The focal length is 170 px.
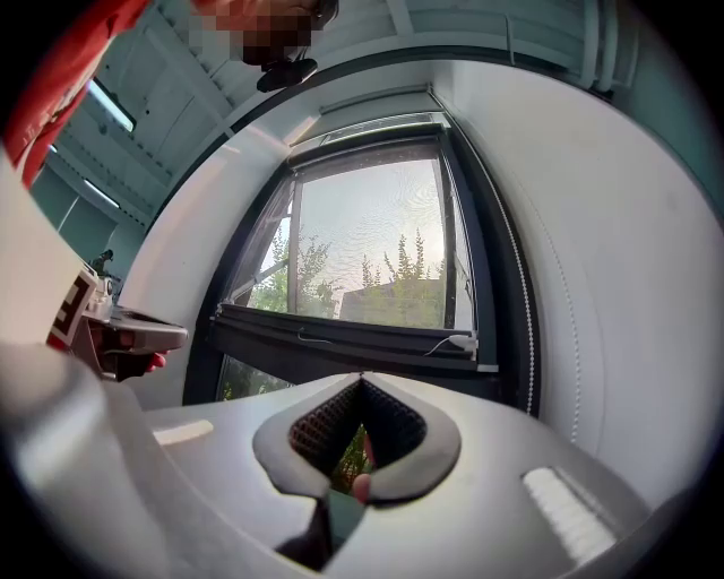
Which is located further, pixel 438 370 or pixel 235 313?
pixel 235 313

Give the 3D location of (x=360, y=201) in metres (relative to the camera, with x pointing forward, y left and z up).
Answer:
(0.676, -0.007, 0.364)

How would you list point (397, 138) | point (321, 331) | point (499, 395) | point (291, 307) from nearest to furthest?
point (499, 395)
point (321, 331)
point (397, 138)
point (291, 307)

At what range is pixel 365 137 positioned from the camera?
1.852 feet

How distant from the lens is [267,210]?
1.977ft

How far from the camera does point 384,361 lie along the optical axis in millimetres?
256

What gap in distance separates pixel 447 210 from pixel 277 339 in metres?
0.629

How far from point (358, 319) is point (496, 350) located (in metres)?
0.496

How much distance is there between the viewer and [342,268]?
690 mm

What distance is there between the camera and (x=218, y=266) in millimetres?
471

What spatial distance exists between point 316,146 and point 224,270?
68.5 centimetres

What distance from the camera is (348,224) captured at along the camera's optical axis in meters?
0.688

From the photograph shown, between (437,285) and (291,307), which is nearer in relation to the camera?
(437,285)

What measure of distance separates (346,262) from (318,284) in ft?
0.505

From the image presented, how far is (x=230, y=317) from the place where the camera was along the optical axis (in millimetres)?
413

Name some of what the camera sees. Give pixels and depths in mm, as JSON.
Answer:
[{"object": "bar", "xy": [338, 336], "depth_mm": 295}]

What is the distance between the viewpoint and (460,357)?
8.92 inches

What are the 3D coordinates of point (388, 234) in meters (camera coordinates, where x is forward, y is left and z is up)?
(0.635, -0.113, 0.207)
